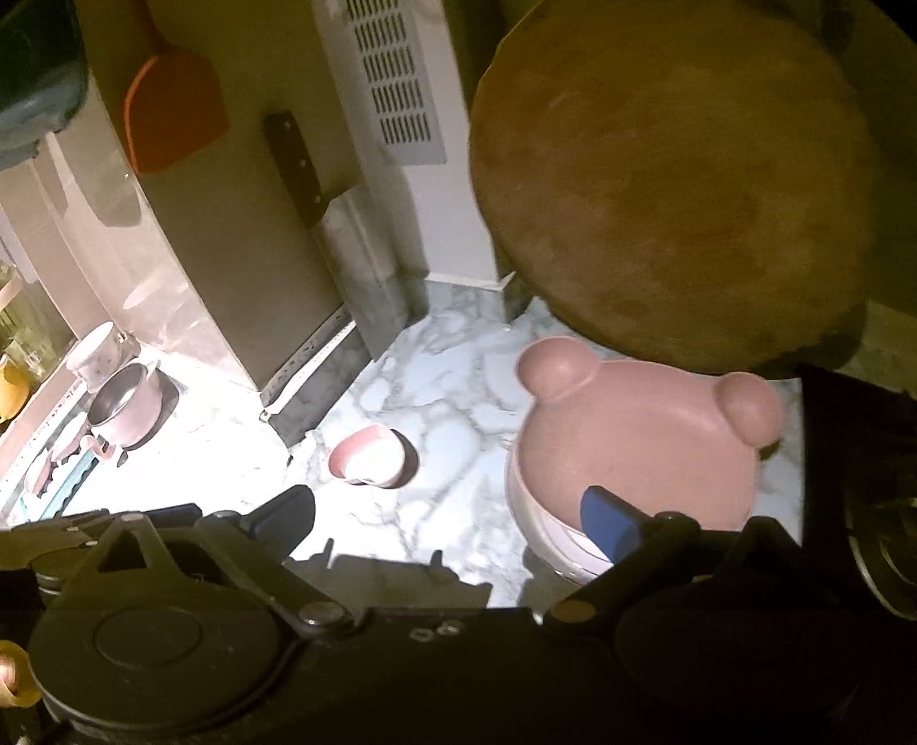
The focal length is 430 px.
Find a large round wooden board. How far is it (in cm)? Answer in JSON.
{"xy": [671, 189], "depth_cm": 27.0}
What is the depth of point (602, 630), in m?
0.053
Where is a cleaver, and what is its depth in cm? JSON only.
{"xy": [339, 218], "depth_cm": 40.3}
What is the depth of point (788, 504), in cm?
27.2
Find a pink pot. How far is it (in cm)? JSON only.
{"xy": [124, 410], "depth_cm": 44.9}
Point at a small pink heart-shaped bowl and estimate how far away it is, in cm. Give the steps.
Position in the image: (373, 456)
Edge pixels: (363, 483), (371, 424)
Apparent size = √((371 - 363)² + (483 - 424)²) = 60 px
Physical size ≈ 5.8 cm
Distance = focal length · physical size / apparent size = 430 · 5.8 / 60 = 41.6 cm
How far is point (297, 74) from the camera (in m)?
0.312
